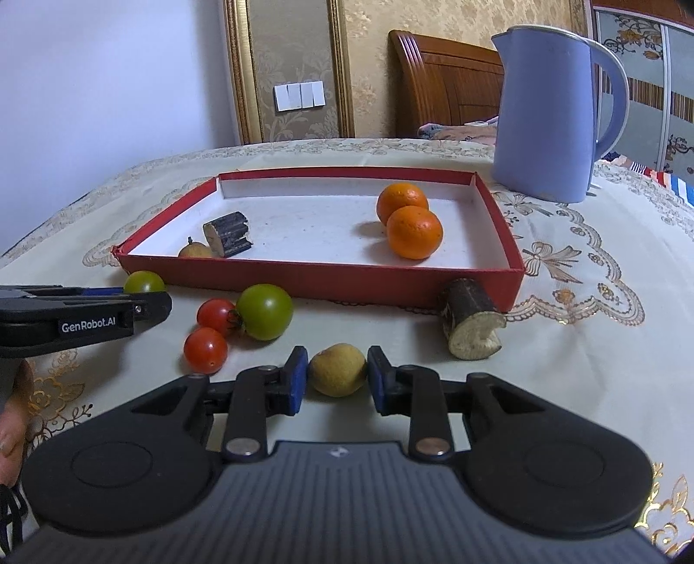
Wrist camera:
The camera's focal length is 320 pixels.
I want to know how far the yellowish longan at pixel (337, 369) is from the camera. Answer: 13.4 centimetres
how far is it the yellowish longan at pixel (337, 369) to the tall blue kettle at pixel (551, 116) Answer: 39.4 centimetres
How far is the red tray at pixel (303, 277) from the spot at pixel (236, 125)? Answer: 94.1 centimetres
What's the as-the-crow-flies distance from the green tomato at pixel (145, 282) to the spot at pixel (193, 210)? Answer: 16.7 centimetres
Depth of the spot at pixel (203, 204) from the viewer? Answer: 36.6 centimetres
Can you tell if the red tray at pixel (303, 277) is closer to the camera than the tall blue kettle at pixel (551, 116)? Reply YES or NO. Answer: YES
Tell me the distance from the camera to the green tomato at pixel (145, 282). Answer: 20.8 centimetres
